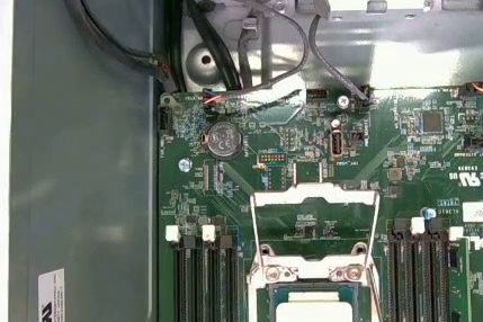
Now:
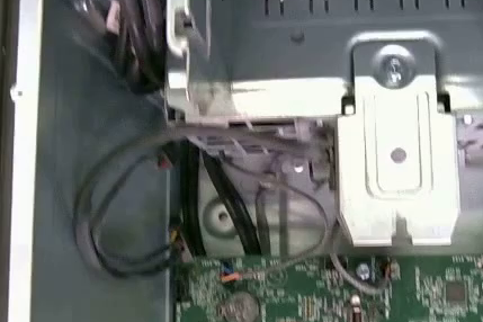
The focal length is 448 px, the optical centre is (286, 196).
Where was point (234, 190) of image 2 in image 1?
[217, 35]
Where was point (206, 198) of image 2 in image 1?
[189, 46]
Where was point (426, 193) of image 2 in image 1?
out of view
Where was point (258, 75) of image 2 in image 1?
out of view
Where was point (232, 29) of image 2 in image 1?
out of view
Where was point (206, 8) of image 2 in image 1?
out of view
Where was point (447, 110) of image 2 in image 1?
out of view
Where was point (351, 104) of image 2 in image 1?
out of view
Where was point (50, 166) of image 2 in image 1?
out of view
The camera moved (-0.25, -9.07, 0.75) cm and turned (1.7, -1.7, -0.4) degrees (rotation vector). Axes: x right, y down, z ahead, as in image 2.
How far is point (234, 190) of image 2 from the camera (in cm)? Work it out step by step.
Match in image 1: (217, 35)
Lens distortion: small
With the camera's turn undone = (217, 35) rotated by (-1.7, 1.7, 0.4) degrees = (232, 50)
Parallax in y = 50 − 190 = -140 px
Pixels from centre = 50 − 196 = -146 px
Depth = (focal length × move down − pixels from centre × move ahead) / parallax = (448 × (-9.07) − (-146) × 0.75) / (-140) = (-4063.36 − (-109.5)) / (-140) = -3953.86 / (-140) = 28.2 cm
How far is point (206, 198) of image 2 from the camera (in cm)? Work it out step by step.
Match in image 1: (189, 46)
Lens distortion: small
With the camera's turn undone = (189, 46) rotated by (-1.7, 1.7, 0.4) degrees = (205, 61)
Parallax in y = 61 − 198 = -137 px
Pixels from centre = 61 − 196 = -135 px
Depth = (focal length × move down − pixels from centre × move ahead) / parallax = (448 × (-9.07) − (-135) × 0.75) / (-137) = (-4063.36 − (-101.25)) / (-137) = -3962.11 / (-137) = 28.9 cm
